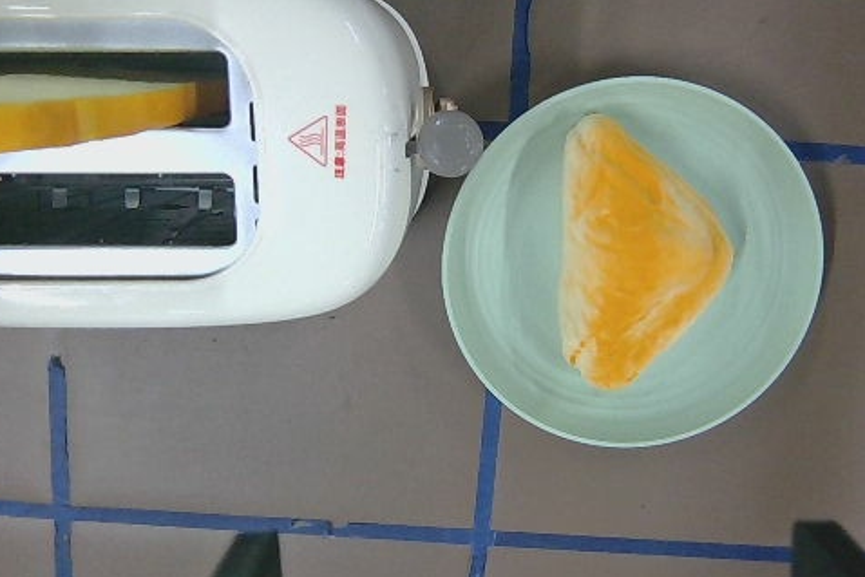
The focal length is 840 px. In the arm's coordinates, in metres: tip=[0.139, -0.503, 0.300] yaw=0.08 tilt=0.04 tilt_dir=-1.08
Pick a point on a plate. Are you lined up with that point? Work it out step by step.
Plate: pixel (503, 239)
Going straight down, the gripper lands at: (486, 273)
Offset right in the picture ≈ 0.009 m
Offset up in the picture ≈ 0.017 m
Picture right, in the arm's axes = (cos(yaw), sin(yaw)) = (cos(0.08), sin(0.08)) = (0.997, 0.080)
Picture up, in the arm's axes = (-sin(yaw), cos(yaw)) = (-0.080, 0.997)
Move = offset right × picture right + offset up × picture up = 0.009 × (0.997, 0.080) + 0.017 × (-0.080, 0.997) = (0.008, 0.018) m
Target = tip + move = (0.139, -0.503) + (0.008, 0.018) = (0.147, -0.485) m
Distance to move = √(0.008² + 0.018²) = 0.01970 m
Lined up (within 0.02 m)? 0.01970 < 0.02, so yes
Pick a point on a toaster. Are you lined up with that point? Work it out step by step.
Toaster: pixel (257, 212)
Going straight down, the gripper lands at: (486, 273)
Offset right in the picture ≈ -0.083 m
Offset up in the picture ≈ 0.051 m
Picture right, in the arm's axes = (cos(yaw), sin(yaw)) = (cos(0.08), sin(0.08)) = (0.997, 0.080)
Picture up, in the arm's axes = (-sin(yaw), cos(yaw)) = (-0.080, 0.997)
Move = offset right × picture right + offset up × picture up = -0.083 × (0.997, 0.080) + 0.051 × (-0.080, 0.997) = (-0.087, 0.044) m
Target = tip + move = (0.139, -0.503) + (-0.087, 0.044) = (0.052, -0.459) m
Distance to move = √((-0.087)² + 0.044²) = 0.097 m
Lined up (within 0.02 m)? 0.097 ≥ 0.02, so no
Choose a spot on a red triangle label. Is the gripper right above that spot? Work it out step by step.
Red triangle label: pixel (310, 140)
Going straight down, the gripper lands at: (486, 273)
Offset right in the picture ≈ -0.063 m
Offset up in the picture ≈ 0.075 m
Picture right, in the arm's axes = (cos(yaw), sin(yaw)) = (cos(0.08), sin(0.08)) = (0.997, 0.080)
Picture up, in the arm's axes = (-sin(yaw), cos(yaw)) = (-0.080, 0.997)
Move = offset right × picture right + offset up × picture up = -0.063 × (0.997, 0.080) + 0.075 × (-0.080, 0.997) = (-0.069, 0.070) m
Target = tip + move = (0.139, -0.503) + (-0.069, 0.070) = (0.070, -0.433) m
Distance to move = √((-0.069)² + 0.070²) = 0.098 m
Lined up (within 0.02 m)? 0.098 ≥ 0.02, so no
